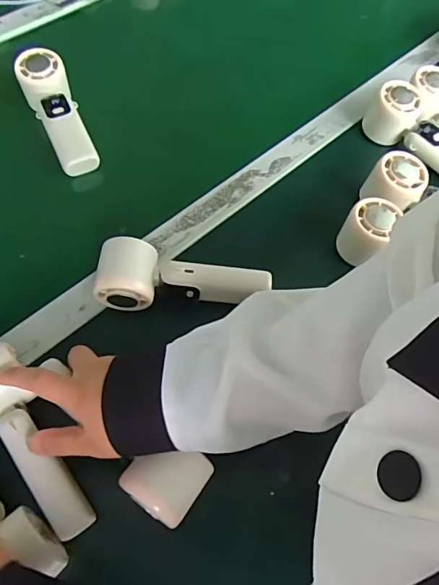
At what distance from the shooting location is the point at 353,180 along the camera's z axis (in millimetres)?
553

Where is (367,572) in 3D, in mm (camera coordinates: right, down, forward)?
(51, 97, 159)

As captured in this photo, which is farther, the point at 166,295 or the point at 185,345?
the point at 166,295

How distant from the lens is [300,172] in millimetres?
555

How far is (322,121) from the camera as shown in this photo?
591 millimetres

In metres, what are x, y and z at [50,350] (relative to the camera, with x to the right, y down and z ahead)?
(-0.161, 0.055, 0.435)

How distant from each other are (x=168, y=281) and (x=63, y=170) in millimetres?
218

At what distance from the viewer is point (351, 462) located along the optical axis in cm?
20.6

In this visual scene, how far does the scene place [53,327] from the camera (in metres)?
0.445

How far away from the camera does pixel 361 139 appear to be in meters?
0.586

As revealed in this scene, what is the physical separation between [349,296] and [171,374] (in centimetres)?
13.5

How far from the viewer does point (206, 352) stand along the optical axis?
329mm

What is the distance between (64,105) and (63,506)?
1.437ft

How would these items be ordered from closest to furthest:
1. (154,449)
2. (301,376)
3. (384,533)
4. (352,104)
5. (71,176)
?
(384,533) < (301,376) < (154,449) < (71,176) < (352,104)

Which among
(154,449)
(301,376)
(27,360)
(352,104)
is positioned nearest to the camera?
(301,376)

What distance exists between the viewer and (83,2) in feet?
2.278

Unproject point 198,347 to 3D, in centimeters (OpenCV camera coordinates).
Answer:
(-1.6, 4.1, 33.7)

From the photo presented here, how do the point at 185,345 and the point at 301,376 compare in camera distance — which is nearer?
the point at 301,376

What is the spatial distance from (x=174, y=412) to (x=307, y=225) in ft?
1.007

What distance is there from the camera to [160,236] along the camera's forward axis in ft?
1.649

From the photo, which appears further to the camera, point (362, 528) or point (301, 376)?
point (301, 376)

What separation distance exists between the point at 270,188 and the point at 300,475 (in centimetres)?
31.6
